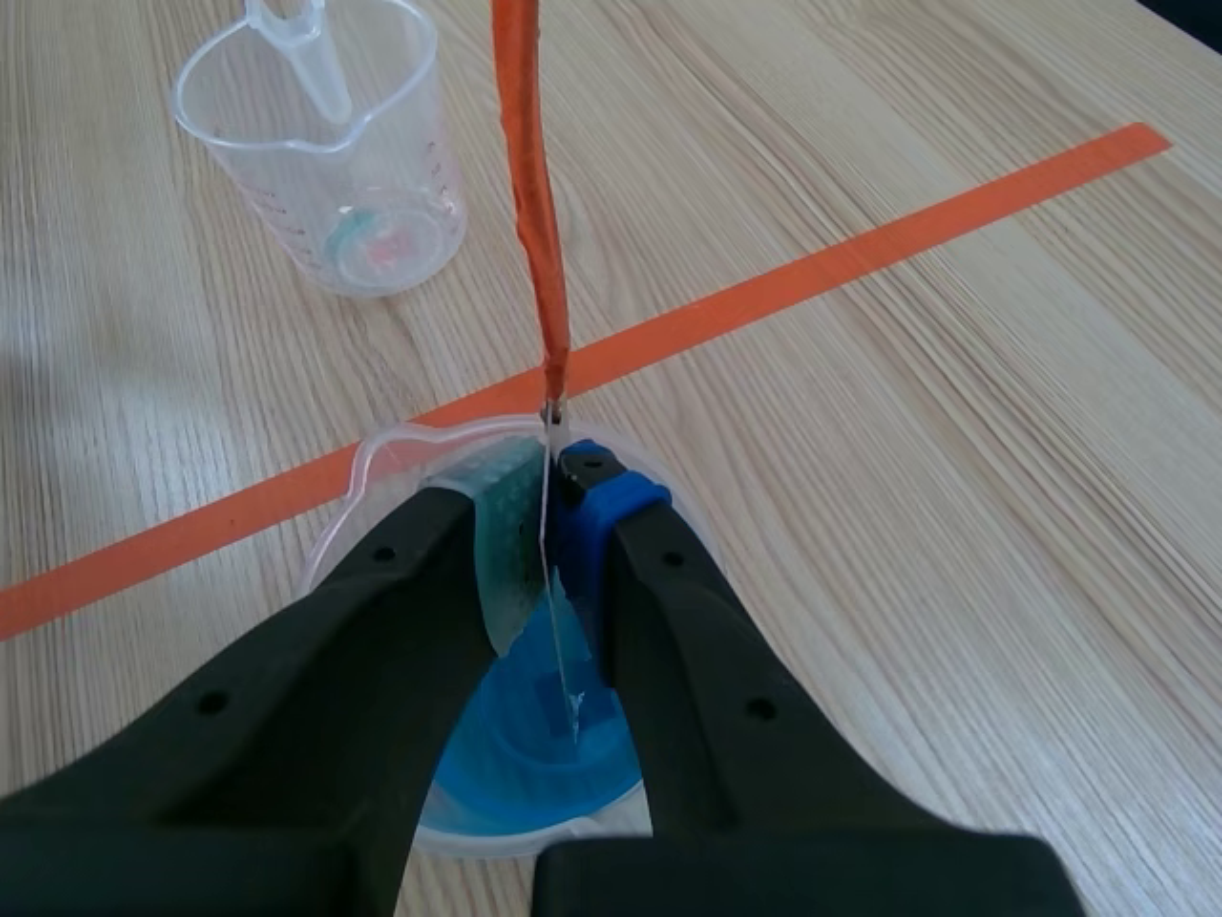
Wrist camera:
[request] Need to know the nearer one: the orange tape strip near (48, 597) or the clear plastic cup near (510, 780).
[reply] The clear plastic cup.
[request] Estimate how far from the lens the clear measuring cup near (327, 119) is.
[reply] 30.0 cm.
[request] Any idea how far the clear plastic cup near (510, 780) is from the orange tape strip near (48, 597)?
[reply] 21.4 cm.
